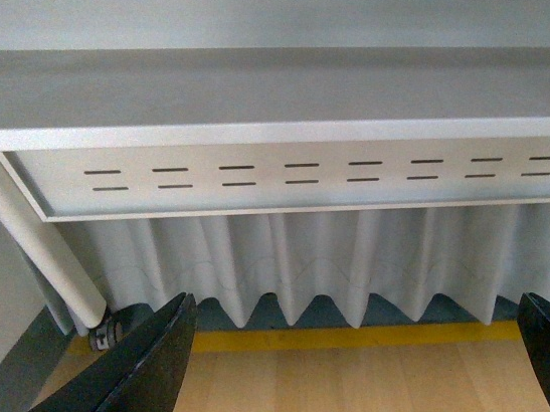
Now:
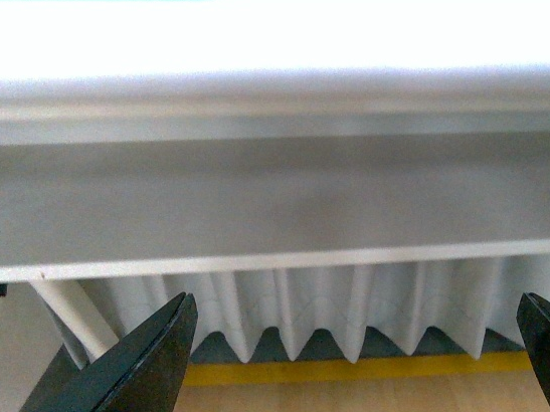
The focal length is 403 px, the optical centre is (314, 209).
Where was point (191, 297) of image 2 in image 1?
on the gripper
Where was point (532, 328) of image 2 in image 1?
on the gripper
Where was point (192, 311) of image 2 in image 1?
on the gripper
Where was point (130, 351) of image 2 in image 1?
on the gripper
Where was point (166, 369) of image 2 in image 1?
on the gripper
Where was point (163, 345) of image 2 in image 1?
on the gripper
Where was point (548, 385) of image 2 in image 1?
on the gripper
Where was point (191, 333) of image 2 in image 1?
on the gripper
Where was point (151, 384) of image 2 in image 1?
on the gripper
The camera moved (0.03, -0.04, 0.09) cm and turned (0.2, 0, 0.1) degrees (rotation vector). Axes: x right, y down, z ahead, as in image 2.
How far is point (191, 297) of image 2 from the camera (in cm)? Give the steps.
Match in image 1: it moves with the camera, so can't triangulate
Depth ~ 9.8 cm
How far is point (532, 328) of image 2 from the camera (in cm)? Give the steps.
Match in image 1: it moves with the camera, so can't triangulate
Depth ~ 9.4 cm
